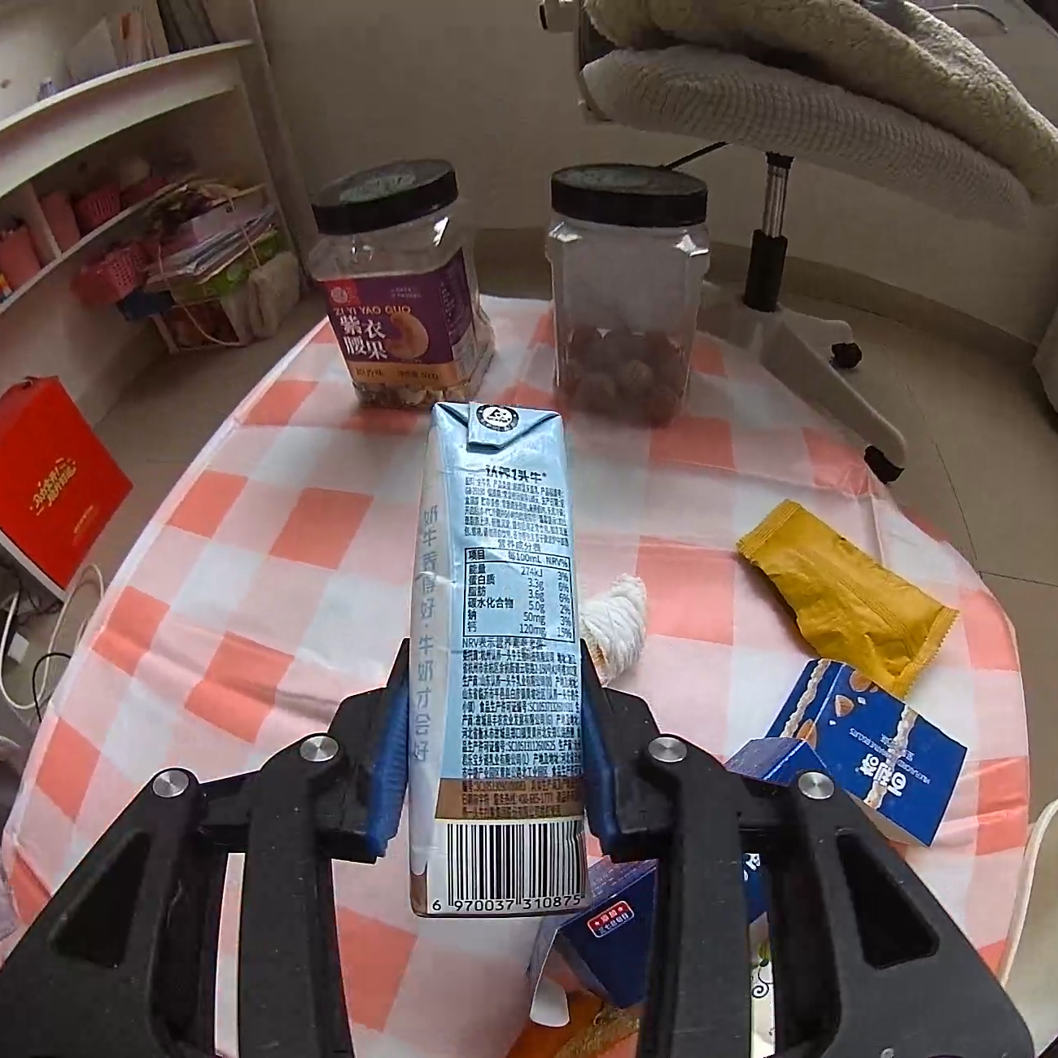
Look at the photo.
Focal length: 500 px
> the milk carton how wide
approximately 1.3 inches
